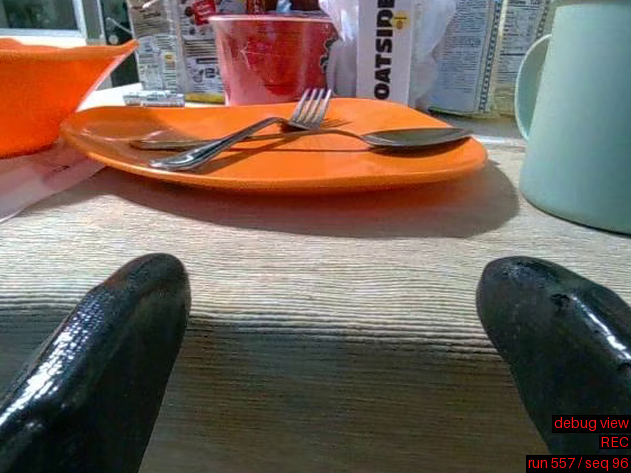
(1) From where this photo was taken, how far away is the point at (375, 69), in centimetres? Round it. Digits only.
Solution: 37
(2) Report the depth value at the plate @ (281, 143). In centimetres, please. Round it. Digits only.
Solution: 27
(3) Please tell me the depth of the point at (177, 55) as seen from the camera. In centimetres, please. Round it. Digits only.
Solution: 49
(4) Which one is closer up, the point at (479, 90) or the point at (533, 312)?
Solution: point at (533, 312)
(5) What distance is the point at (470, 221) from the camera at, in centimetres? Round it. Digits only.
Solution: 17
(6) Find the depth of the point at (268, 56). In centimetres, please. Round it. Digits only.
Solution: 39
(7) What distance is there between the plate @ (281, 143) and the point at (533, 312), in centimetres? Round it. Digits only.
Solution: 20
